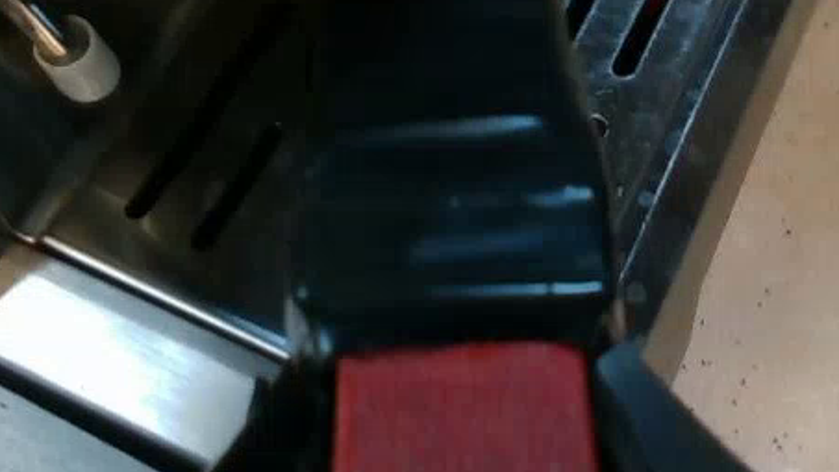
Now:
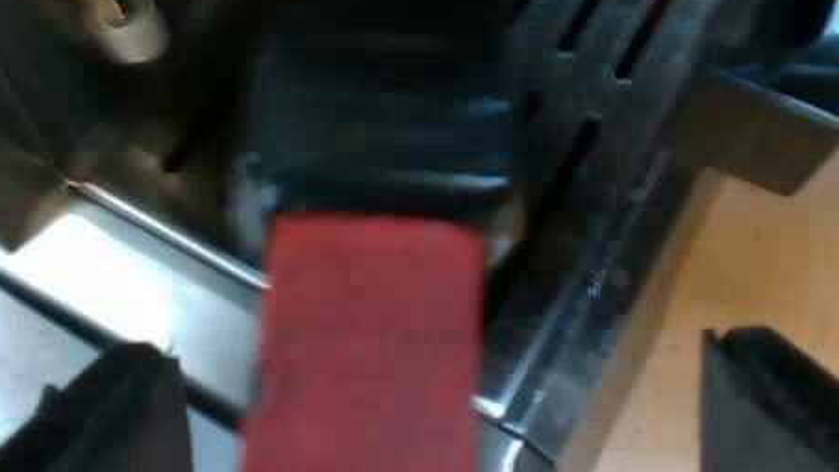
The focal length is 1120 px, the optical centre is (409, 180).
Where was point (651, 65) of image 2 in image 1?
[655, 62]
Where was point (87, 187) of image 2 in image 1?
[47, 243]
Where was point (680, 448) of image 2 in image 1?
out of view
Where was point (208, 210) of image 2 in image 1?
[180, 256]
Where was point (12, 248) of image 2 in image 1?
out of view
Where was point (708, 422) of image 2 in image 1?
on the gripper
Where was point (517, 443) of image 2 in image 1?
out of view
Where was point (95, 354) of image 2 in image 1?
[65, 426]
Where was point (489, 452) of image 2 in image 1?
out of view
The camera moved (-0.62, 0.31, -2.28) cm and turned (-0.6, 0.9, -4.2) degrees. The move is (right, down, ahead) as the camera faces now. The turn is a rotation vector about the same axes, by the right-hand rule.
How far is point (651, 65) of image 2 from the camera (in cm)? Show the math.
Same point in image 1: (655, 62)
Lens distortion: small
Without the rotation = (655, 62) rotated by (0.6, -0.9, 4.2) degrees = (645, 68)
Shift in x = 645 − 651 = -6 px, too small to triangulate
Depth by eye ≈ 27.8 cm
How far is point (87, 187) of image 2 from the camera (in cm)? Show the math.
Same point in image 1: (47, 243)
Lens distortion: small
Without the rotation = (47, 243) rotated by (0.6, -0.9, 4.2) degrees = (24, 204)
Shift in x = 24 − 87 = -63 px
Pixels from centre = 24 − 409 = -385 px
Depth = (focal length × move right − pixels from centre × move ahead) ÷ shift = (1120 × (-0.62) − (-385) × (-2.28)) ÷ (-63) = (-694.4 − 877.8) ÷ (-63) = -1572.2 ÷ (-63) = 25.0 cm
